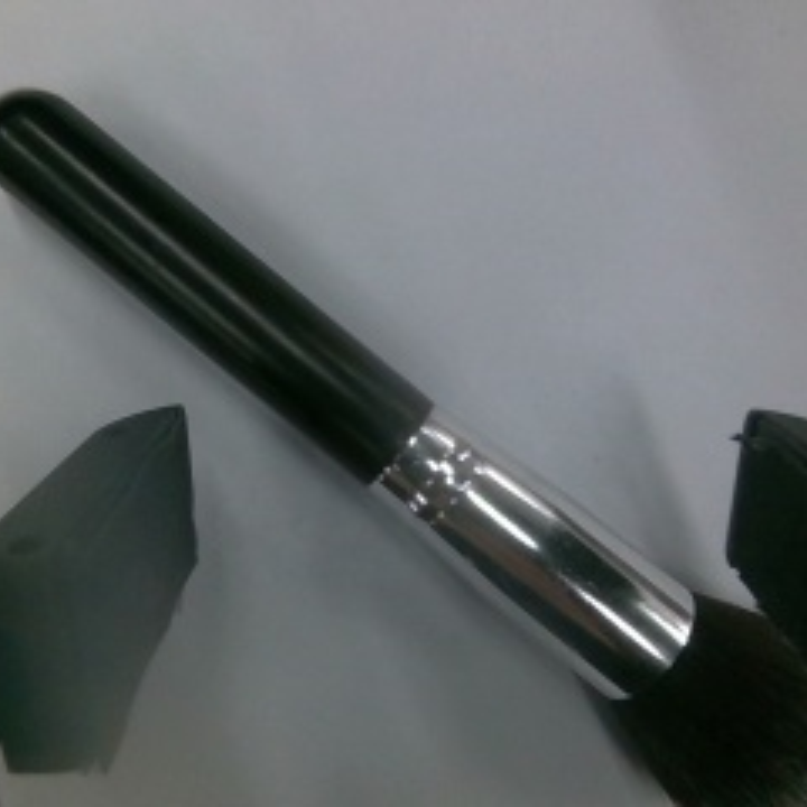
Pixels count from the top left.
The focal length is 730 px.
[request] how big is the silver ferrule lengthwise
Answer in mm. Just the number.
[reply] 51
[request] Hey, how wide's the silver ferrule? Answer in mm. Just the number.
[reply] 19
